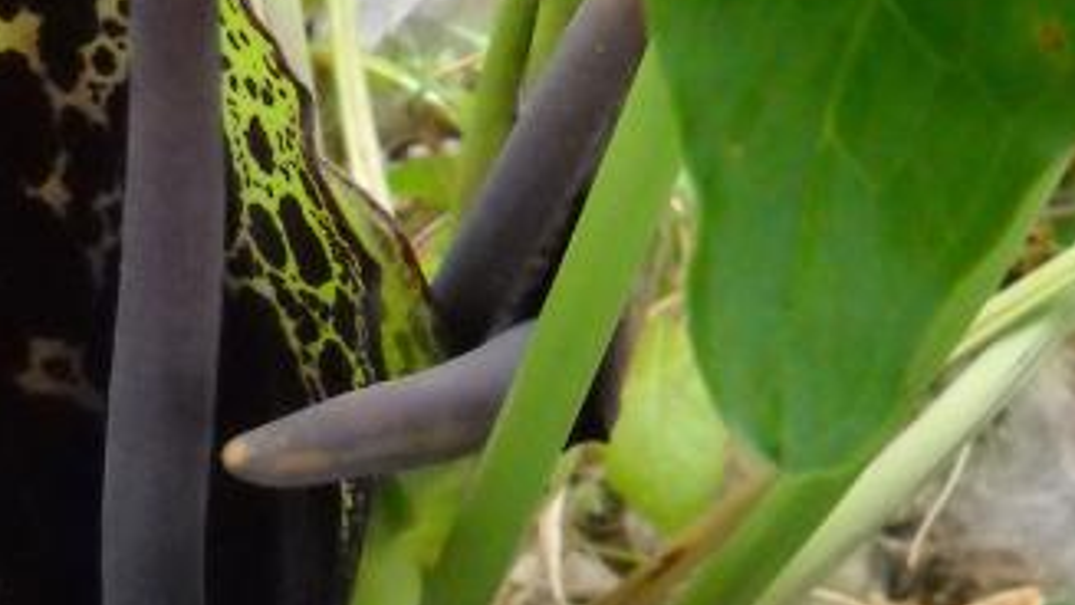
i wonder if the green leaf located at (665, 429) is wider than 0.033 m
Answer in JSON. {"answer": false}
